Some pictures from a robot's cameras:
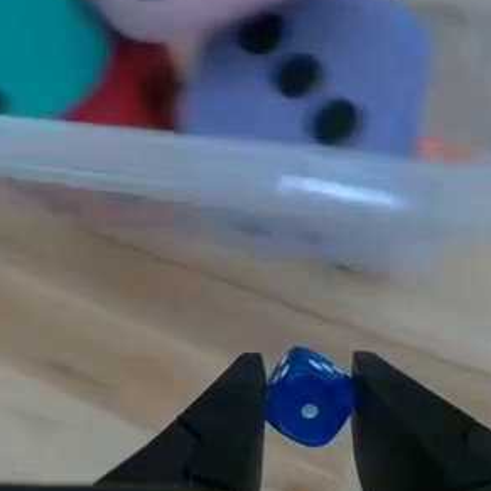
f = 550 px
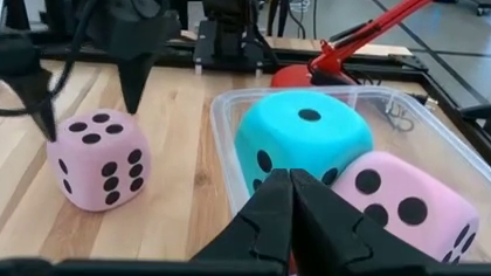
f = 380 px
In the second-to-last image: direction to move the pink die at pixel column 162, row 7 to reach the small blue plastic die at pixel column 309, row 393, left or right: right
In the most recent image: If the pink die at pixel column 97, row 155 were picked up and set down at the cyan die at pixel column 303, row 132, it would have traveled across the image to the right.
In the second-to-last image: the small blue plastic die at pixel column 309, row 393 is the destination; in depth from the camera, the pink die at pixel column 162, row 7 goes closer
